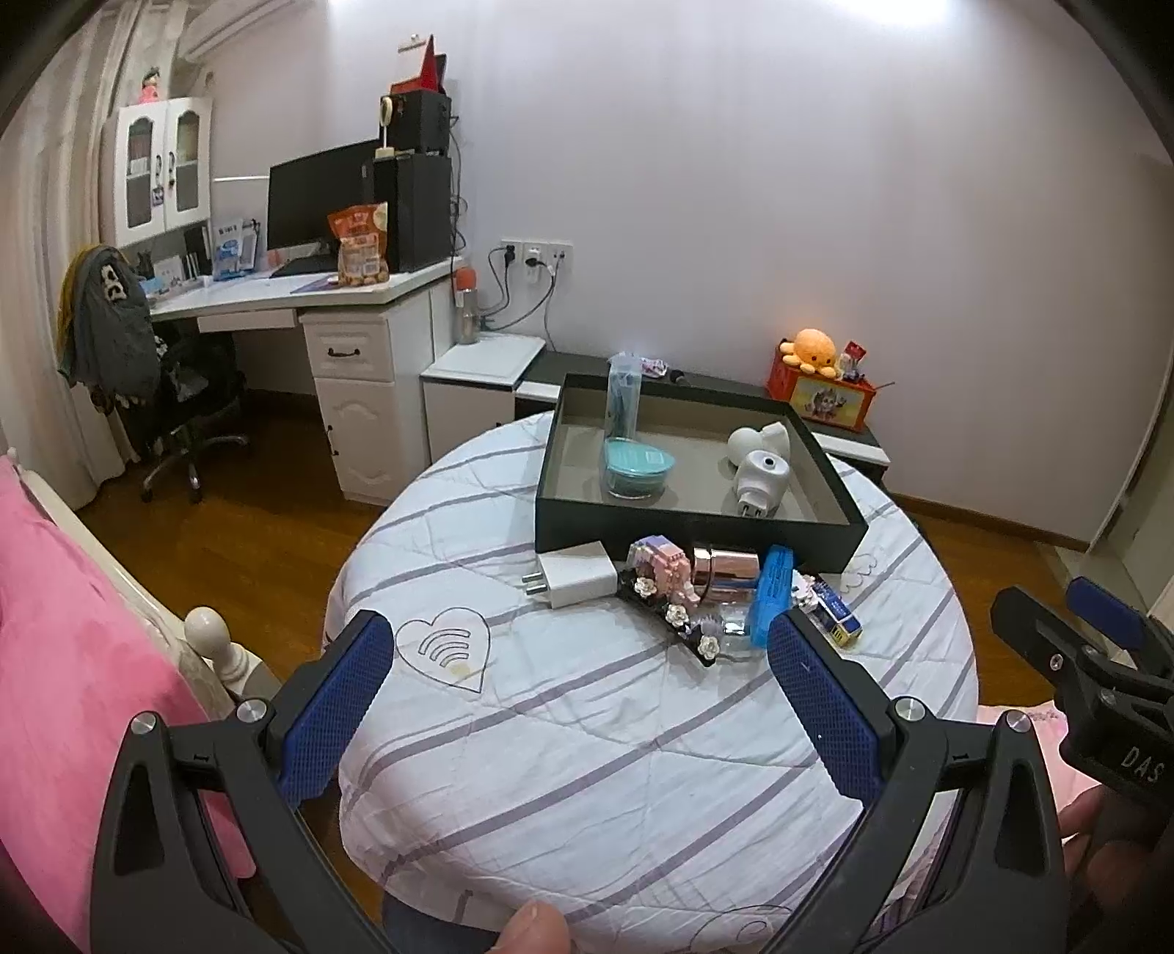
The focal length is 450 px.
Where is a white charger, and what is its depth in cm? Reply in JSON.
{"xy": [577, 574], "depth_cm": 31.3}
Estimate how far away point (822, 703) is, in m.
0.076
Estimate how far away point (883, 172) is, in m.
0.952
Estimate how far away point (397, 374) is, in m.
1.145
